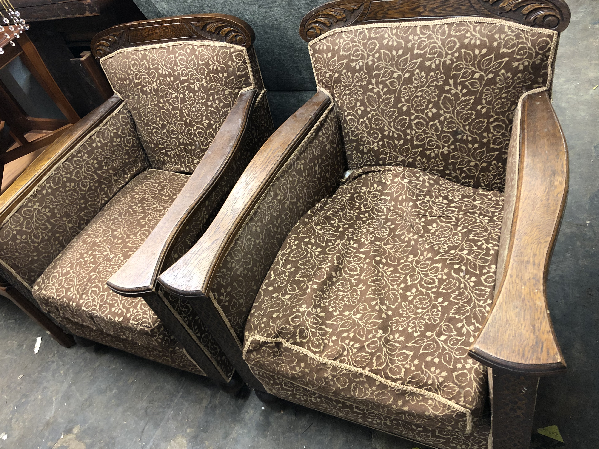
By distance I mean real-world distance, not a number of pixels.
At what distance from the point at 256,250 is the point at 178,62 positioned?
0.67 metres

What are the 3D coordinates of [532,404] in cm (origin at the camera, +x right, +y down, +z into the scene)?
(40, 31, 75)

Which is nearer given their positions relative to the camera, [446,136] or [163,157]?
[446,136]

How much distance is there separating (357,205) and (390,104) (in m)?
0.29

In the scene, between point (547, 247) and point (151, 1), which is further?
point (151, 1)

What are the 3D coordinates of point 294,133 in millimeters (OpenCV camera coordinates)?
(-13, -244, 1161)

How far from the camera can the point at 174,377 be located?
4.93ft

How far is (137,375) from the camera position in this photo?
5.03 feet

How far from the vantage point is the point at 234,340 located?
109 centimetres

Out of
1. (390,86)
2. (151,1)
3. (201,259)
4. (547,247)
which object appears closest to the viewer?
(547,247)

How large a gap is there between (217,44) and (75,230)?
79cm

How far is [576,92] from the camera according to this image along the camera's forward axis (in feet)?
6.53

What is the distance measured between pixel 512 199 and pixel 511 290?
26 cm

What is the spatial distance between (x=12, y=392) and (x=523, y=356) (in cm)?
170

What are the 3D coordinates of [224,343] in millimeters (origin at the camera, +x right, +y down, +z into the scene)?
(-193, 305, 1112)

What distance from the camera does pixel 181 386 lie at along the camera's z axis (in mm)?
1473

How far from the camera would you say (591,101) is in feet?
6.31

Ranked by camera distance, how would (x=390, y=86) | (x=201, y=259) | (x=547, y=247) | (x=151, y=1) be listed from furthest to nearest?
(x=151, y=1), (x=390, y=86), (x=201, y=259), (x=547, y=247)

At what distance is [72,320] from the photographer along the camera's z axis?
1.37 metres

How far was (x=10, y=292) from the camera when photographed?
1.41 metres

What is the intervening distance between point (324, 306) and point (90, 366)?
1.06m

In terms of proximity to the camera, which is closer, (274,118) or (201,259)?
(201,259)

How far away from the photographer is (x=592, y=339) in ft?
4.13
